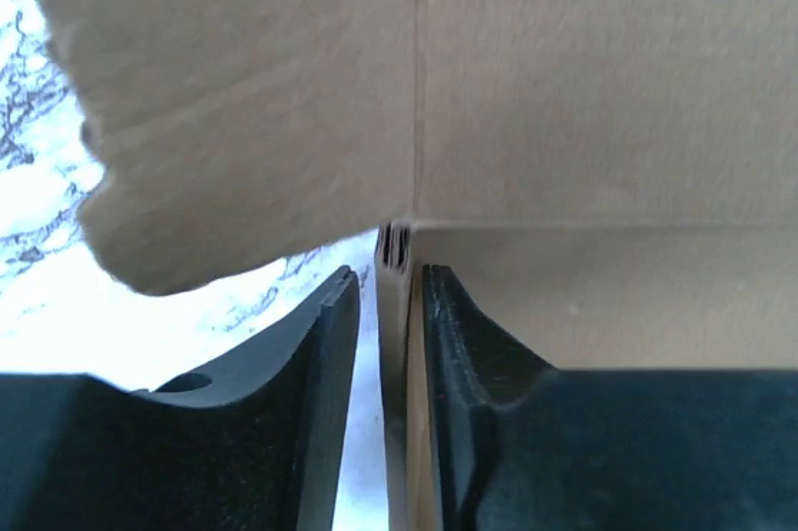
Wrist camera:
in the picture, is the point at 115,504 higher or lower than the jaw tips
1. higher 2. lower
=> 2
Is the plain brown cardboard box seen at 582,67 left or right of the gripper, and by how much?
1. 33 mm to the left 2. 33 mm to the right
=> 2
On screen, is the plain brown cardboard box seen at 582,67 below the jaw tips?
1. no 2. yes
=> 1
